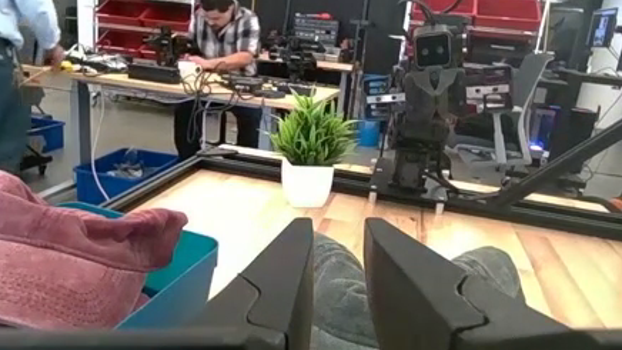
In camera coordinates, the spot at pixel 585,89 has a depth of 3664 mm.
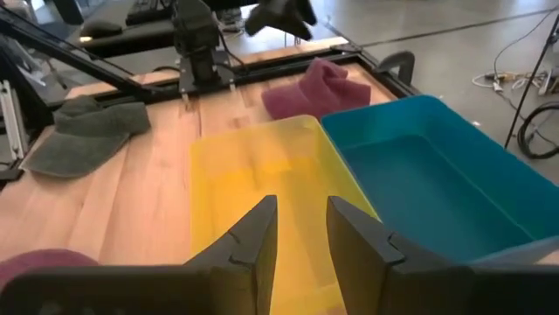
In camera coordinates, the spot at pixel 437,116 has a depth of 427 mm.
